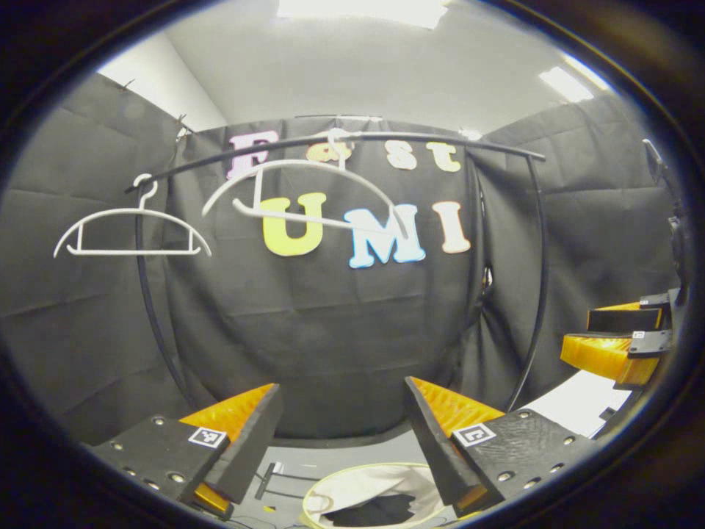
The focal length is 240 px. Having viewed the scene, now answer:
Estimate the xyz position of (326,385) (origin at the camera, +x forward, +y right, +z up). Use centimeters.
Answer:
(100.5, -11.9, -67.0)

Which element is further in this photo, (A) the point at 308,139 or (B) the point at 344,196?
(B) the point at 344,196

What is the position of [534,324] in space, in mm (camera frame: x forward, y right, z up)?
(862, 898, -323)

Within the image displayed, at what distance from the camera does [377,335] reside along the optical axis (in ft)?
3.35

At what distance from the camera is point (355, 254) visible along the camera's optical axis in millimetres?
1068

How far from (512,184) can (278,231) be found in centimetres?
127.8

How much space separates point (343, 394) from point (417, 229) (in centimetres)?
98.9

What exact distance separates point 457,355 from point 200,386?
4.401 feet

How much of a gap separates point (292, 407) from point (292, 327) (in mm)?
521

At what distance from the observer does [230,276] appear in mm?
985

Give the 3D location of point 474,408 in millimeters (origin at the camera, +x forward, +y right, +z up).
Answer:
(108, 81, -103)

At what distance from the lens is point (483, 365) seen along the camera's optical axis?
2.991 ft

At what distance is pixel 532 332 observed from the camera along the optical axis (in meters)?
0.86

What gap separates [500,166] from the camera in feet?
3.42

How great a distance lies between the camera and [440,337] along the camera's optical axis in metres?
0.99

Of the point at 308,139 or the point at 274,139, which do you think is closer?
the point at 308,139

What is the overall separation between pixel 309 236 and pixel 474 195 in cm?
87.1

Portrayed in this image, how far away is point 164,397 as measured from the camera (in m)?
0.65

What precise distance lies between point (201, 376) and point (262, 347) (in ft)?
1.43

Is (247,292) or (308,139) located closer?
(308,139)

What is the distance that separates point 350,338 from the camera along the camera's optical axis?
1.02 metres
